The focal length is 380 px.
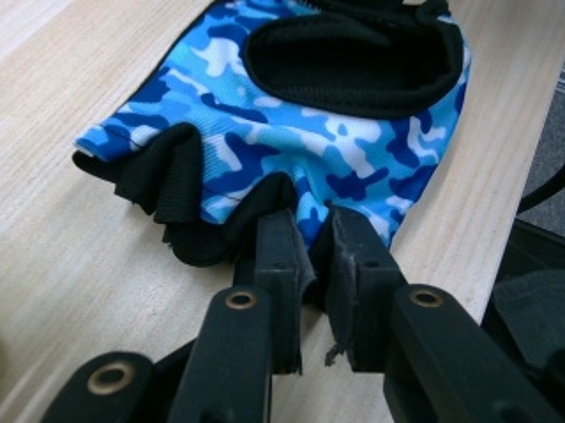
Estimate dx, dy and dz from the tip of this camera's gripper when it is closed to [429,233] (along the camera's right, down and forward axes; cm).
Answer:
(3.9, 0.0, 1.1)

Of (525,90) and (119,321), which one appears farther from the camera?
(525,90)

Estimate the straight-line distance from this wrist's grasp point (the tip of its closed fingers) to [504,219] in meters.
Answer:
0.07

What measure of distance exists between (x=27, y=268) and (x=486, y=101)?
170 millimetres

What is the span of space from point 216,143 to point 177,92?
0.01 meters

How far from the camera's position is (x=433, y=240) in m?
0.12

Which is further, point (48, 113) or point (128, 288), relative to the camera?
point (48, 113)

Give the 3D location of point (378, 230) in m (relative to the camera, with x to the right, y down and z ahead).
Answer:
(0.024, 0.005, 0.096)

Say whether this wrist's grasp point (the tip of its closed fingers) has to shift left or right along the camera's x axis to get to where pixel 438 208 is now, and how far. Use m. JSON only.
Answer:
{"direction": "right", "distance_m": 0.044}

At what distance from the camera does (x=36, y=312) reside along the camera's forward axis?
108 mm

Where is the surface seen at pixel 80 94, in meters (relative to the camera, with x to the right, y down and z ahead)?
(-0.075, -0.043, 0.140)

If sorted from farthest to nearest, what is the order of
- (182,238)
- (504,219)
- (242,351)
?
(504,219)
(182,238)
(242,351)

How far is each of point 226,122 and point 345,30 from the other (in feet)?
0.13

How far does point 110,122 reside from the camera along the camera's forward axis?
8.2 cm

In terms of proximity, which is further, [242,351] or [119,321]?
[119,321]

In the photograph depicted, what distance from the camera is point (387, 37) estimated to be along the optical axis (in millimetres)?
99

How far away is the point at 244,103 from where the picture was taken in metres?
0.09

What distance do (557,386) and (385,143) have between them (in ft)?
0.22

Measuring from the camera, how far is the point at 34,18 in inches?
6.07

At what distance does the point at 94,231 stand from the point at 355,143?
8.4 centimetres

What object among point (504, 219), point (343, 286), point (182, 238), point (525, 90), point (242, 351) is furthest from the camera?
point (525, 90)

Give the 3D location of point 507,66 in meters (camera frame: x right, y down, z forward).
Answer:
(0.092, -0.060, 0.157)

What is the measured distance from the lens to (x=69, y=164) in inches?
5.04

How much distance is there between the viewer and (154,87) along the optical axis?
0.09m

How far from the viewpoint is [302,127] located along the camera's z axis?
8.8 cm

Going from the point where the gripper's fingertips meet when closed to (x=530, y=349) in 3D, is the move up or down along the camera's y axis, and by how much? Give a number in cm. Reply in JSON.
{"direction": "down", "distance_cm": 6.1}
